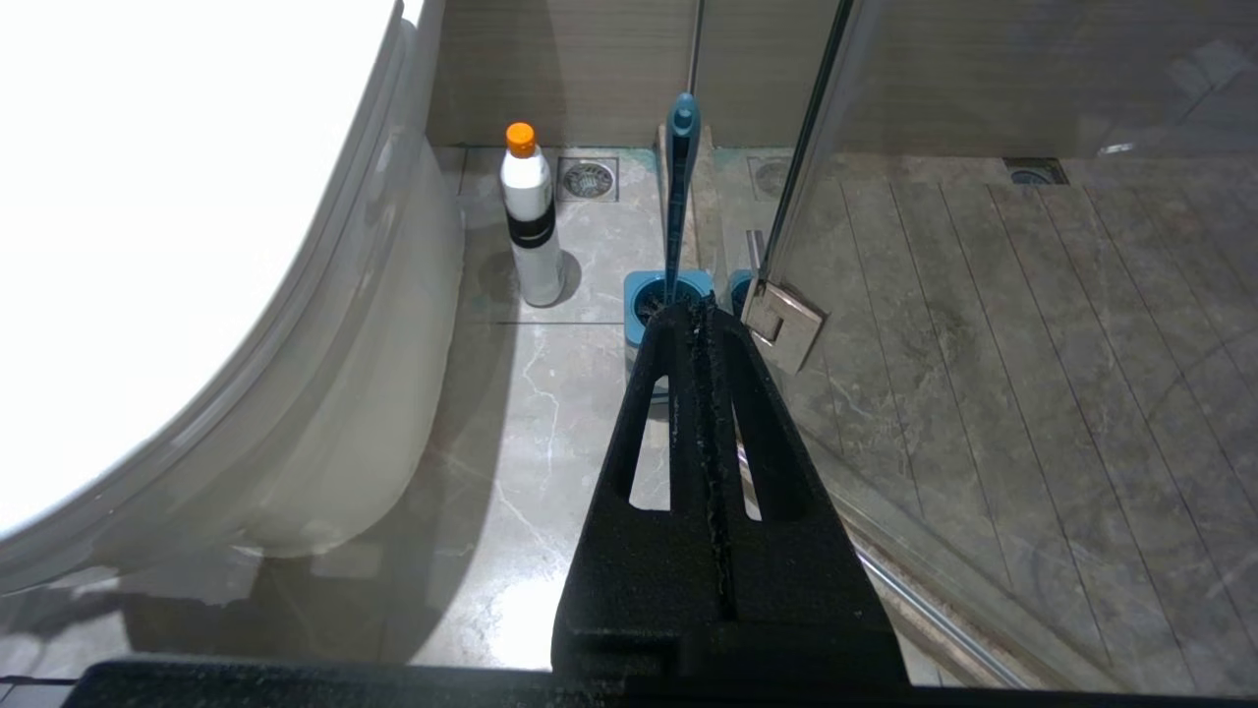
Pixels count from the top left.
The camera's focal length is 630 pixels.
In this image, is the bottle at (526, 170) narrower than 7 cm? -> yes
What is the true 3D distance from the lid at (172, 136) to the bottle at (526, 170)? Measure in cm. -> 31.3
